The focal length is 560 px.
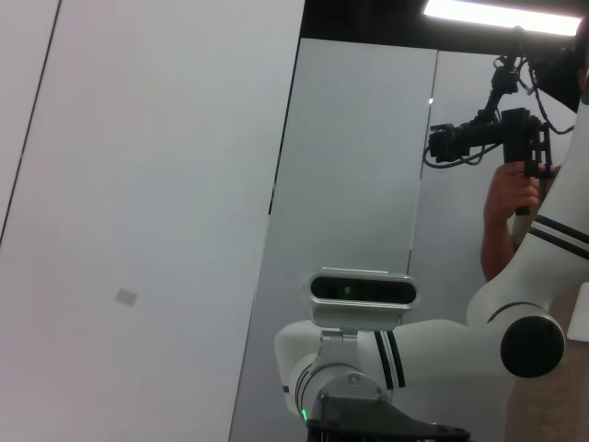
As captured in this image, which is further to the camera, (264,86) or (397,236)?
(397,236)

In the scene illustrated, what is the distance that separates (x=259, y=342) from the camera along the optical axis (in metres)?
1.41

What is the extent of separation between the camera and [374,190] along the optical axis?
1.52 meters

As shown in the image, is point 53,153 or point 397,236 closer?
point 53,153

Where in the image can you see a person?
[511, 212]

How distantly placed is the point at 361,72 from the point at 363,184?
33.6cm

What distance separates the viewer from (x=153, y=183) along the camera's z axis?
0.83 meters

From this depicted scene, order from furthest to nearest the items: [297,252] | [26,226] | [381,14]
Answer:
[381,14] > [297,252] > [26,226]

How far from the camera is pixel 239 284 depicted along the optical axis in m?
0.85

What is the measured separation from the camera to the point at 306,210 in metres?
1.49

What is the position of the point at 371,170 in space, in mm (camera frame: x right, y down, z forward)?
(226, -144, 1527)

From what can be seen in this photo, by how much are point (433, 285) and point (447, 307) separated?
2.53 inches

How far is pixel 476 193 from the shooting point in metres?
1.51

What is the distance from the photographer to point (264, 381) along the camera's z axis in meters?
1.39

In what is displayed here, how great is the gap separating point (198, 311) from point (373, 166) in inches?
33.17

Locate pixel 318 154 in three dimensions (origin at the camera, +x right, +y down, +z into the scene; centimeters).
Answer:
(8.4, -19.0, 152.9)

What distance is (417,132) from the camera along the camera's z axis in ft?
5.12

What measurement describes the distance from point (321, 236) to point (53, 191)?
80.9 cm
